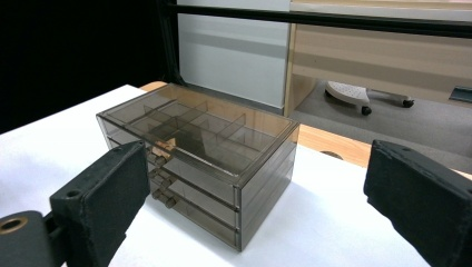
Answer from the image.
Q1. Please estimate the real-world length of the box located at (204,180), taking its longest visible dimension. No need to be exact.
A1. roughly 248 millimetres

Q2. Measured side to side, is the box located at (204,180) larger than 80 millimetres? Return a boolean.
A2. true

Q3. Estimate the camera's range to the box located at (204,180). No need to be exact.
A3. roughly 240 millimetres

